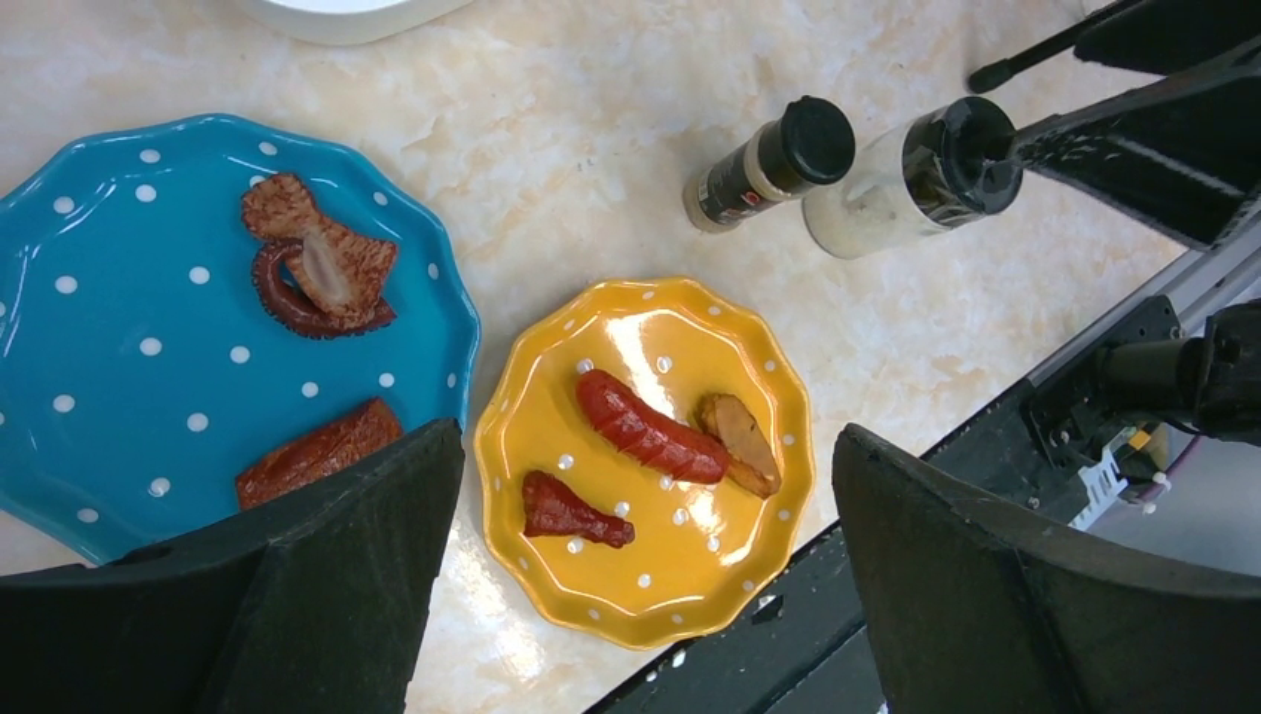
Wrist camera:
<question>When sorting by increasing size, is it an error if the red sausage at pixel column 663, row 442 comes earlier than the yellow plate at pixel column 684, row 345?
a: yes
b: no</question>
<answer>b: no</answer>
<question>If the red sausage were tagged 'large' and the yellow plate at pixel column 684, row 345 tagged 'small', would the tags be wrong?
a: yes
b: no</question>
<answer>a: yes</answer>
